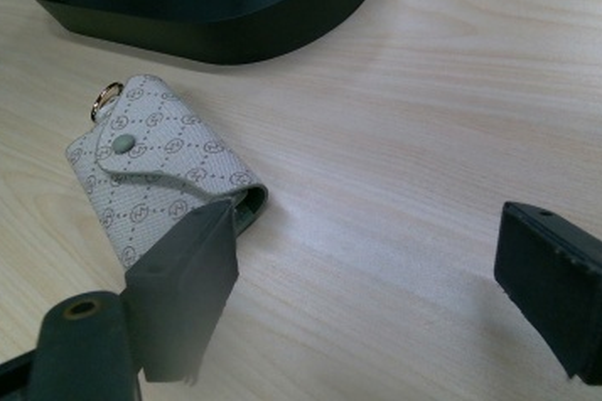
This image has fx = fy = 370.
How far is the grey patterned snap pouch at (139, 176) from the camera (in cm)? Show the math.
Real span ≈ 6.4 cm
Edges: (91, 201), (217, 137)
Apparent span = √((217 − 91)² + (201 − 137)²) = 141 px
Depth = focal length × real span ÷ apparent span = 370 × 6.4 ÷ 141 = 16.8 cm
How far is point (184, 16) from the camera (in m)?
0.25
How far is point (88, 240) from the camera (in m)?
0.18
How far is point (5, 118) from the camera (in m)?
0.25
